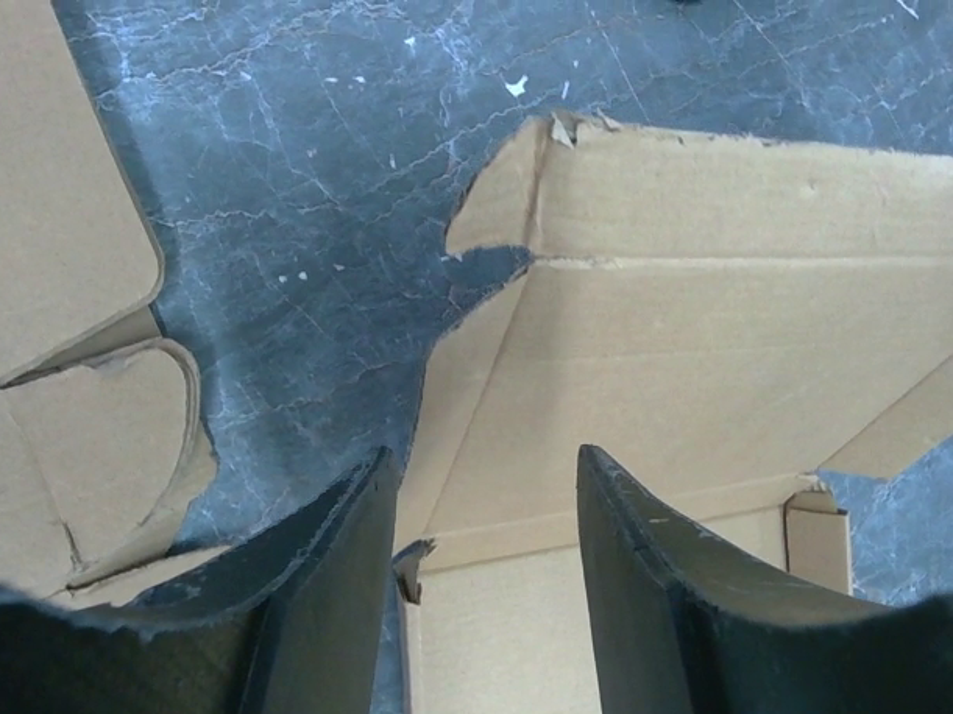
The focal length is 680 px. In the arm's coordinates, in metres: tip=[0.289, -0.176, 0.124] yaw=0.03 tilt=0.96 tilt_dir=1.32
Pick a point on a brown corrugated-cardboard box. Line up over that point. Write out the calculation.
Brown corrugated-cardboard box: at (16, 466)
Going straight down, the gripper lands at: (435, 448)
Error right in the picture ≈ -0.110 m
Error up in the picture ≈ -0.007 m
Picture right, in the arm's axes = (cos(yaw), sin(yaw)) = (cos(0.03), sin(0.03)) = (1.000, 0.030)
Picture up, in the arm's axes = (-sin(yaw), cos(yaw)) = (-0.030, 1.000)
Move = error right × picture right + error up × picture up = -0.110 × (1.000, 0.030) + (-0.007) × (-0.030, 1.000) = (-0.110, -0.010) m
Goal = tip + move = (0.289, -0.176) + (-0.110, -0.010) = (0.179, -0.186) m
Length of the move = √((-0.110)² + (-0.010)²) = 0.110 m
Lined up to begin with (within 0.02 m)? 0.110 ≥ 0.02, so no
